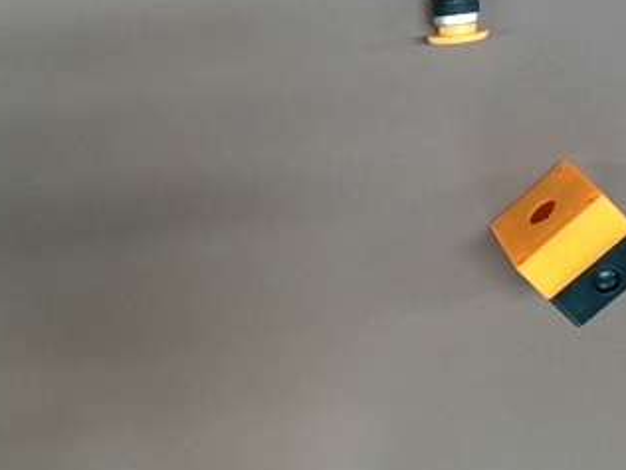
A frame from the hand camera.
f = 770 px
distance camera the point at (x=266, y=153)
In centimeters, please. Roughly is fine. Just the number.
54
What's the camera's distance to the point at (x=52, y=236) in centimeters? Roughly is fine. Just the number.
56
distance from the point at (x=363, y=419) to the point at (x=32, y=90) in centimeters? Roughly is fine. Just the number.
36
Distance between the point at (x=52, y=236) and the point at (x=266, y=153) please
In centimeters, please. Roughly is fine. Just the number.
17
Are the camera and the point at (x=363, y=419) separated by more than 130 cm? Write 1 for yes and 0 for no.
0
the camera and the point at (x=615, y=221) more than 31 cm apart? Write 1 for yes and 0 for no.
1
